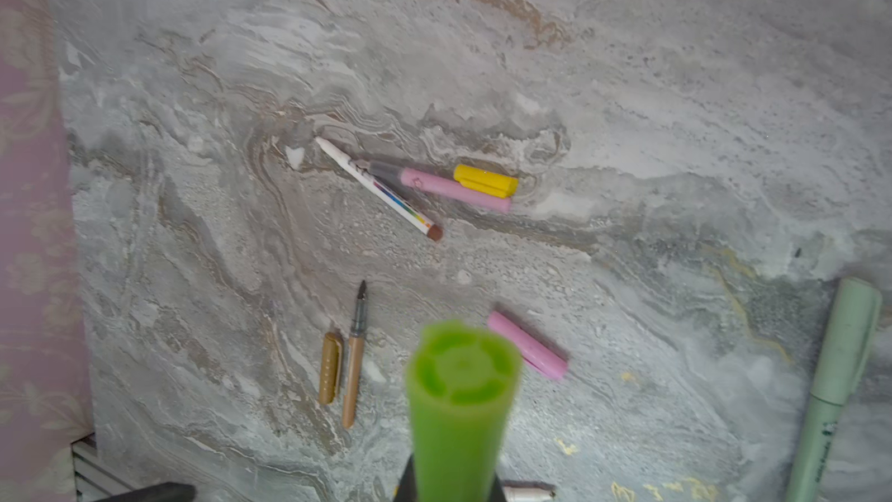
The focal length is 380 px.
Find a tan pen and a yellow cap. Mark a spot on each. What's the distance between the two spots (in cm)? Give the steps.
Tan pen: pixel (361, 294), depth ~ 30.0 cm
Yellow cap: pixel (488, 183), depth ~ 24.4 cm
Difference in the image plane ~ 11.9 cm
Depth difference = 30.0 - 24.4 = 5.6 cm
Distance = sqrt(difference in the image plane**2 + depth difference**2) = sqrt(11.9**2 + 5.6**2) = 13.2 cm
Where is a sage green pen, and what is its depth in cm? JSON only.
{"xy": [857, 301], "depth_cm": 17.6}
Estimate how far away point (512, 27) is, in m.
0.237
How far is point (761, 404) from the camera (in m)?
0.206
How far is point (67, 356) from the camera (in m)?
0.544
